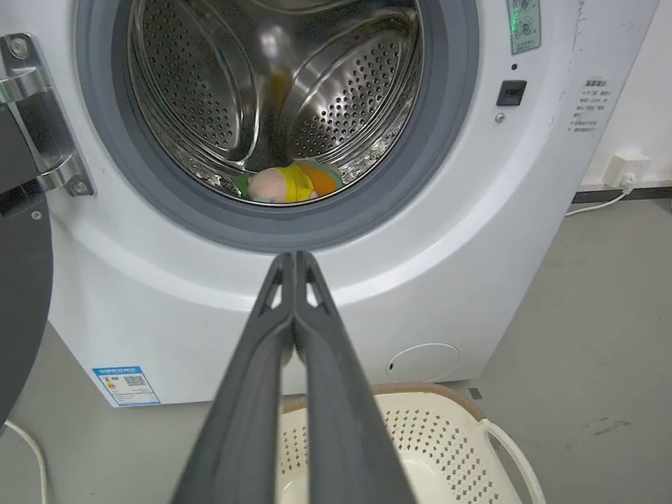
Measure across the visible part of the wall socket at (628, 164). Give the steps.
True size ~ 11.3 cm
Edge pixels: (617, 187), (635, 151)
Apparent size = sqrt((635 - 617)**2 + (187 - 151)**2) = 40 px
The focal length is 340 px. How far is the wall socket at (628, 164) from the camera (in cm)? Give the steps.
Distance from the camera = focal length * true size / apparent size = 340 * 11.3 / 40 = 96.1 cm
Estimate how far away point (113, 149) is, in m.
0.32
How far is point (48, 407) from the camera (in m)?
0.58
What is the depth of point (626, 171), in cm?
93.8
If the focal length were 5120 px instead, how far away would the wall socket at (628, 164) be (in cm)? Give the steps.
Distance from the camera = focal length * true size / apparent size = 5120 * 11.3 / 40 = 1446.4 cm
